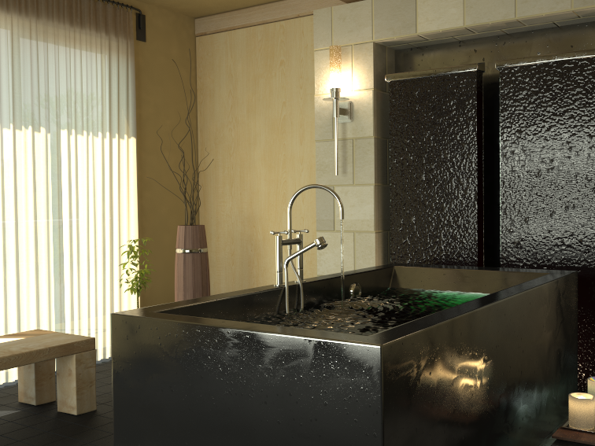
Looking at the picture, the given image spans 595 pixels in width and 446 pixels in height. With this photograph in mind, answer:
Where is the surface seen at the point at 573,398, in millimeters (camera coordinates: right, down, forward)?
(1064, 677, 2661)

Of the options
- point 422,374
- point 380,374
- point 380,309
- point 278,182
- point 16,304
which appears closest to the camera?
point 380,374

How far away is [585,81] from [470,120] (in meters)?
0.68

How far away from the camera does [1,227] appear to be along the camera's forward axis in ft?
14.4

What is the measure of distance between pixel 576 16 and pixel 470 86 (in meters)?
0.69

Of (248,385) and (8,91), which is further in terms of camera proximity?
(8,91)

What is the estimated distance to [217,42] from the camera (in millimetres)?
5692

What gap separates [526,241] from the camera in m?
3.99

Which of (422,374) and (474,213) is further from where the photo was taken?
(474,213)

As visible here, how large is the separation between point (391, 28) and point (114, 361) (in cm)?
290

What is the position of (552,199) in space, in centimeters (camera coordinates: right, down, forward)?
(144, -13, 390)

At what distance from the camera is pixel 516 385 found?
9.04 feet

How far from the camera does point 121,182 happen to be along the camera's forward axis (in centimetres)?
514

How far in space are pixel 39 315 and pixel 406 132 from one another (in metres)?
2.65

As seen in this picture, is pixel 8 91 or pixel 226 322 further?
pixel 8 91

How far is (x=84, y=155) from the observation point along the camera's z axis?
4.90 m

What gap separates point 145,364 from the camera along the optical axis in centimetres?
235

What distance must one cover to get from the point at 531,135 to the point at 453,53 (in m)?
0.88

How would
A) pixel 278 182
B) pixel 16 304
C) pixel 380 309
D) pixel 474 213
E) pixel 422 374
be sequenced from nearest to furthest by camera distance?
pixel 422 374
pixel 380 309
pixel 474 213
pixel 16 304
pixel 278 182

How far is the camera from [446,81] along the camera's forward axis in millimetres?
4240

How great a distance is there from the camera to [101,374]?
4645 millimetres

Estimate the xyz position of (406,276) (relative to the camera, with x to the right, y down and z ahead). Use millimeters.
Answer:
(615, 302, 3918)

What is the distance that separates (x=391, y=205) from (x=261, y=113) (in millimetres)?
1510
